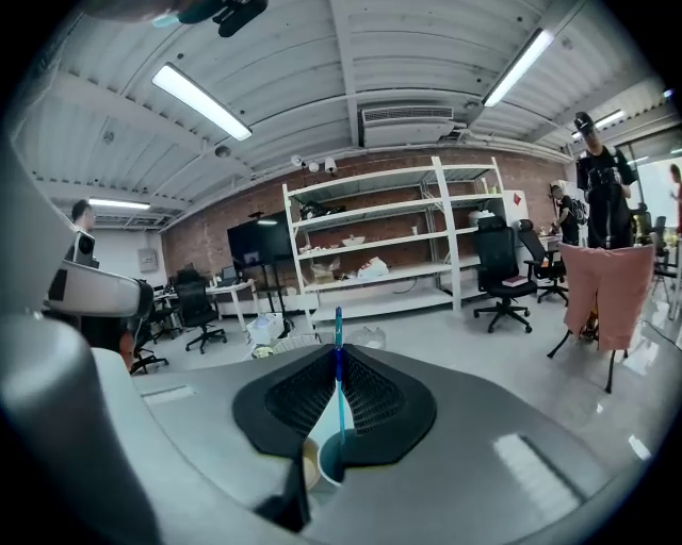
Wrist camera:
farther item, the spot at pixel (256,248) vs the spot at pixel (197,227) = spot at pixel (197,227)
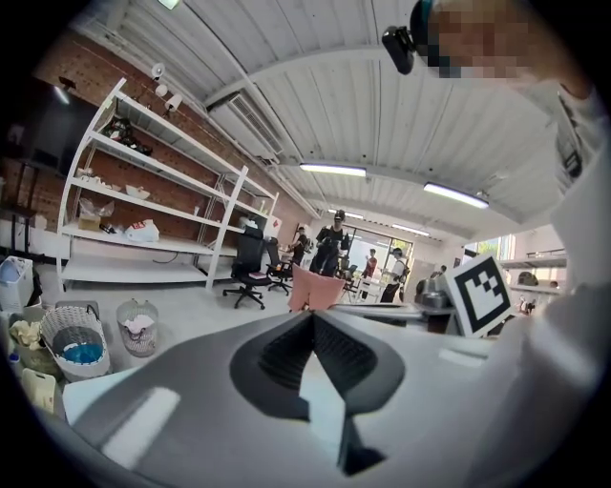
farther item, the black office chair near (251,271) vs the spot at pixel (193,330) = black office chair near (251,271)
